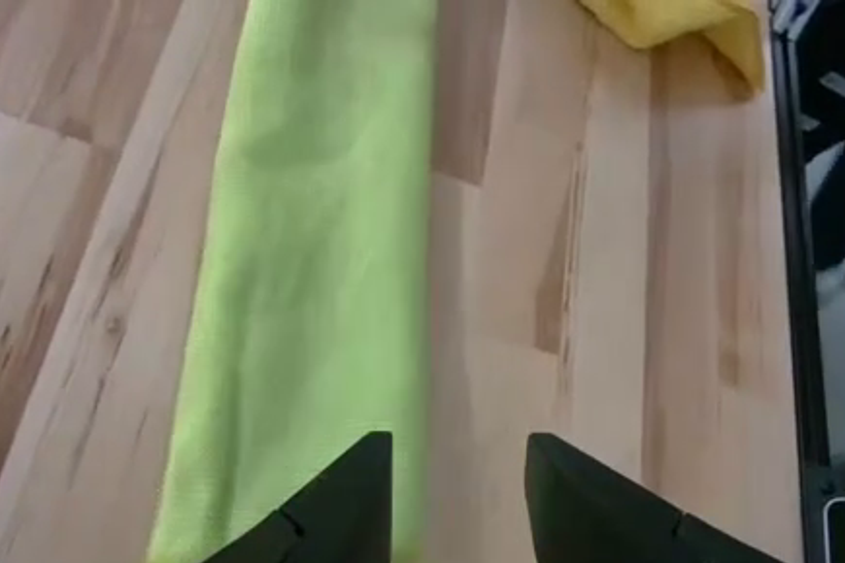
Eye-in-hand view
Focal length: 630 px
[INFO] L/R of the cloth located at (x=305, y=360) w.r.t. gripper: left
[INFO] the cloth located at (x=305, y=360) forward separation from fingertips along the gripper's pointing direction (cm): 10.4
